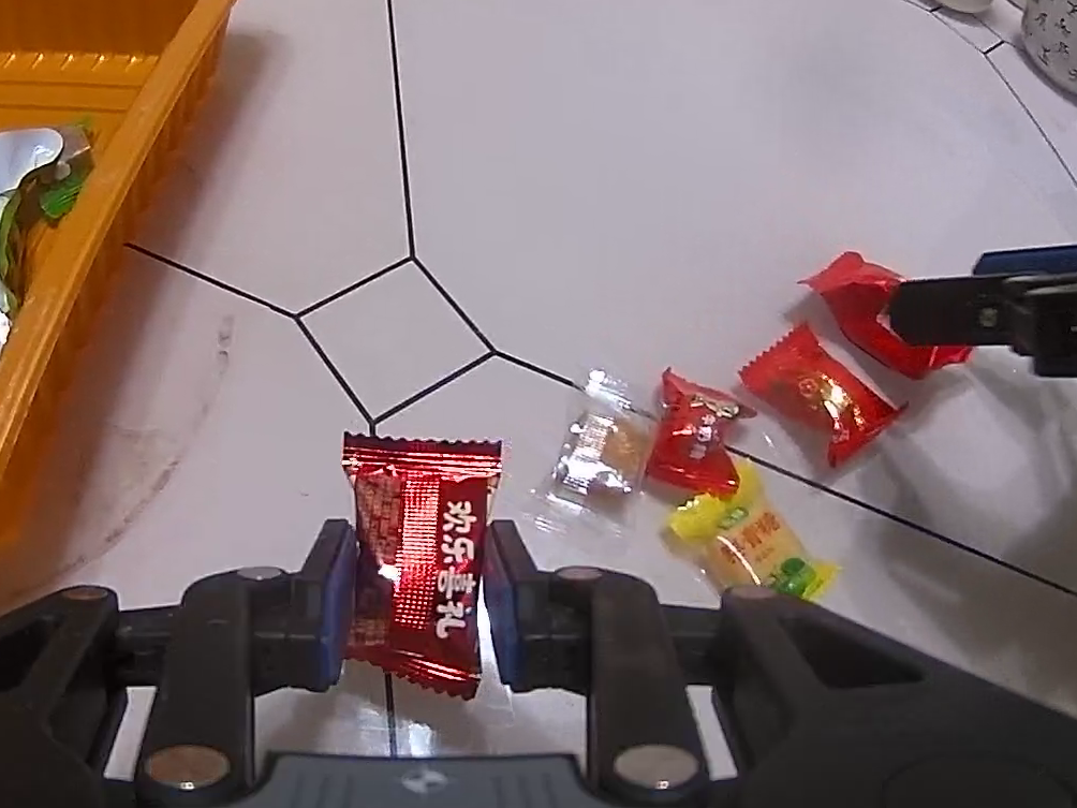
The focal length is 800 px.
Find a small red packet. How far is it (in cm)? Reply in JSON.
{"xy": [820, 395], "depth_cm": 22.2}
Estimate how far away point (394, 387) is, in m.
0.239
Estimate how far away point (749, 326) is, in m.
0.258
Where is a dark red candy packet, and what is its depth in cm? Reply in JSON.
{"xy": [417, 556], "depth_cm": 14.9}
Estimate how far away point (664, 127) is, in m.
0.312
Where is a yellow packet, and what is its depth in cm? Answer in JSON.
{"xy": [750, 545], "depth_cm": 19.8}
